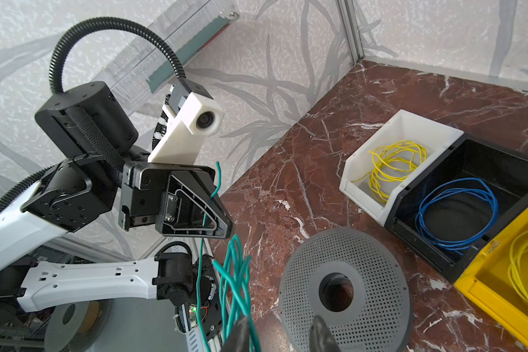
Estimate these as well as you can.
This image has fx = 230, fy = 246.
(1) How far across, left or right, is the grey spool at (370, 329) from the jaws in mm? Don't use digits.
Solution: right one hundred twenty-eight millimetres
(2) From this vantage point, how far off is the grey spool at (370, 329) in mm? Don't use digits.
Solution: three hundred two millimetres
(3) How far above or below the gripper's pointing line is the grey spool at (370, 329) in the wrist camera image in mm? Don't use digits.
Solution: down one hundred ninety-seven millimetres
